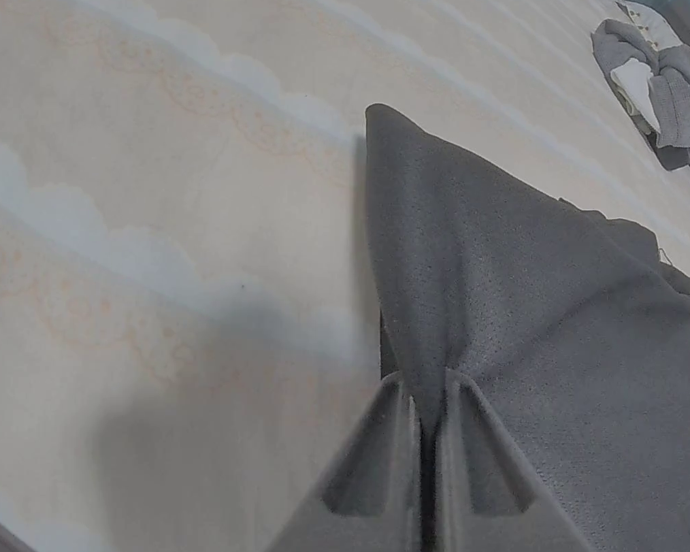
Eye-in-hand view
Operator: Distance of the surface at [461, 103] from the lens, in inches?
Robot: 6.5in.
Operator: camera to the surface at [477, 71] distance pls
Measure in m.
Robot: 0.182m.
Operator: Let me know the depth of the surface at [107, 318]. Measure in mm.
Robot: 86mm.
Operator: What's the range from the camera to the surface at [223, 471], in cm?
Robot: 8.8cm.
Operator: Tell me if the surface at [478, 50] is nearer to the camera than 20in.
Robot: Yes.
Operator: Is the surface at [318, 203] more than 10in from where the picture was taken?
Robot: No.
